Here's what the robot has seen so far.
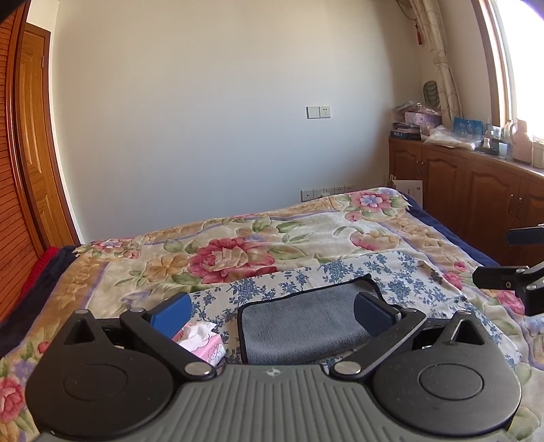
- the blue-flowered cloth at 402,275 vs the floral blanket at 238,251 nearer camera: blue-flowered cloth
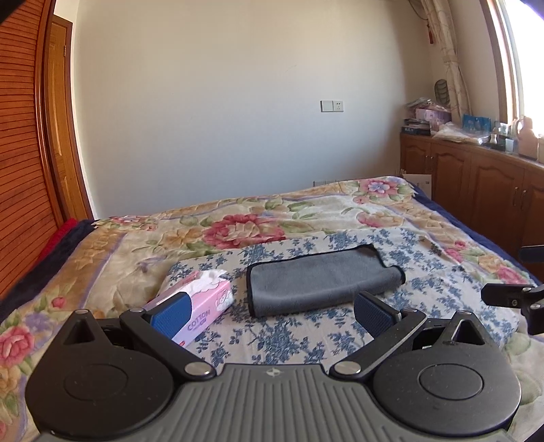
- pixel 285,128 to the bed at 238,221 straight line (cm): 103.8
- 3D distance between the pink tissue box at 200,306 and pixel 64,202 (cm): 81.1
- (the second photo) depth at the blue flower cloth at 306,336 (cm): 36.3
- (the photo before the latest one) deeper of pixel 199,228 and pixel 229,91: pixel 229,91
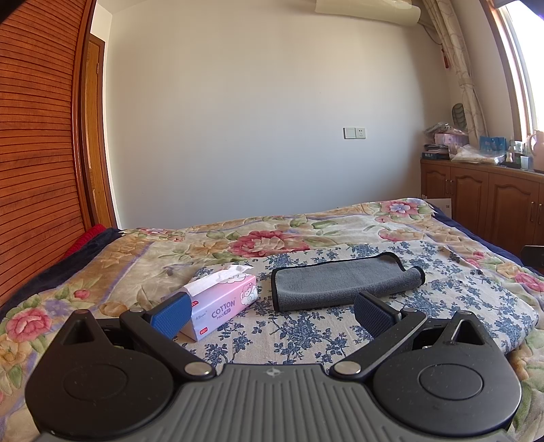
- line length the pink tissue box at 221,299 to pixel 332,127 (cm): 163.2
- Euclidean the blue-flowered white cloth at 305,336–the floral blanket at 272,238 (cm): 56.4
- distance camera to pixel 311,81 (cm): 156.3
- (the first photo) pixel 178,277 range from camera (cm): 68.2
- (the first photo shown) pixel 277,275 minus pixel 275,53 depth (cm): -73.9
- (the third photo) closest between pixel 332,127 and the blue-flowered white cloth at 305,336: blue-flowered white cloth at 305,336
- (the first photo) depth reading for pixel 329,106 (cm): 156.2
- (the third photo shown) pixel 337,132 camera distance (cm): 168.3
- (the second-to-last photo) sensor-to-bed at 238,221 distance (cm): 87.8
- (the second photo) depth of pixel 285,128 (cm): 162.9
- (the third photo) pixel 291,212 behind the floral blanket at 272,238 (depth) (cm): 95.1
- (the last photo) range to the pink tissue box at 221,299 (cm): 38.8
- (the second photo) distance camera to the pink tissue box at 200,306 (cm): 37.4
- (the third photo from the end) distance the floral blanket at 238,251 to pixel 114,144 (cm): 130.7
